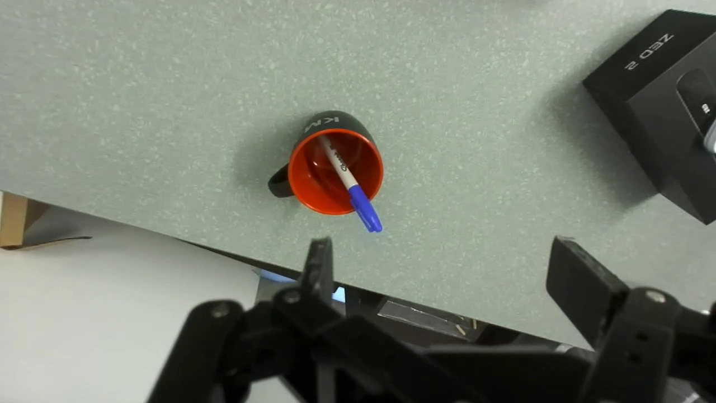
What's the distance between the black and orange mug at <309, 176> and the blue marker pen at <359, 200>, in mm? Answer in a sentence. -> Measured in 3D, the distance from the black and orange mug at <309, 176> to the blue marker pen at <359, 200> is 76 millimeters.
